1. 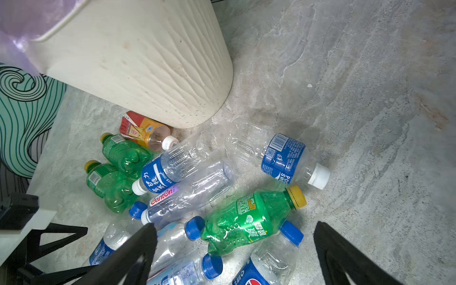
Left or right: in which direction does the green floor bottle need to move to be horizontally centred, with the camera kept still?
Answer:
right
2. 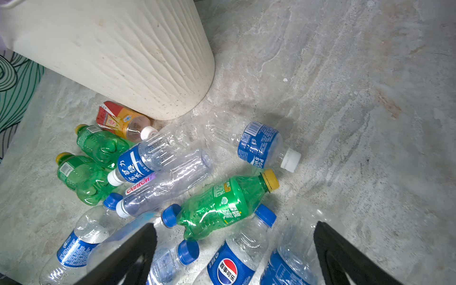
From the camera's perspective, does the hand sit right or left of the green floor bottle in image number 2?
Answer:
right
